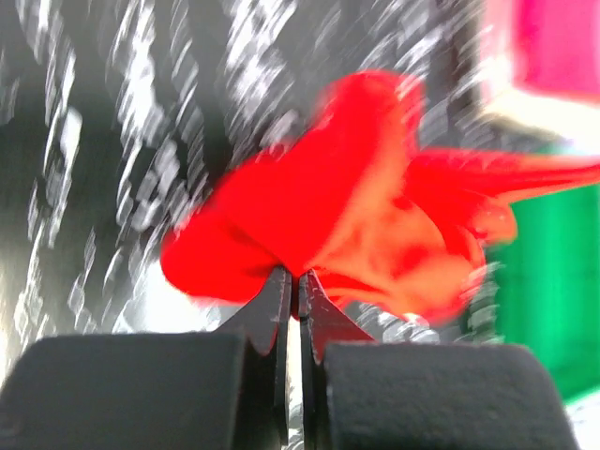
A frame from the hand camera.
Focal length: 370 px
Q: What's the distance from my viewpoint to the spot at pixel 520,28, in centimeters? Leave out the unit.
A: 48
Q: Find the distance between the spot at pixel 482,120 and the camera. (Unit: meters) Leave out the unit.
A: 0.52
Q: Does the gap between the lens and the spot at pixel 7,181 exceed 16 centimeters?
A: yes
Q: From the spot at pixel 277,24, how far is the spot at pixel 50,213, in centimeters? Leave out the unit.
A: 26
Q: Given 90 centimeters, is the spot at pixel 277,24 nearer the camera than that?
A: yes
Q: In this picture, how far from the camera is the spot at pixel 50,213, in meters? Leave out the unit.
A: 0.26
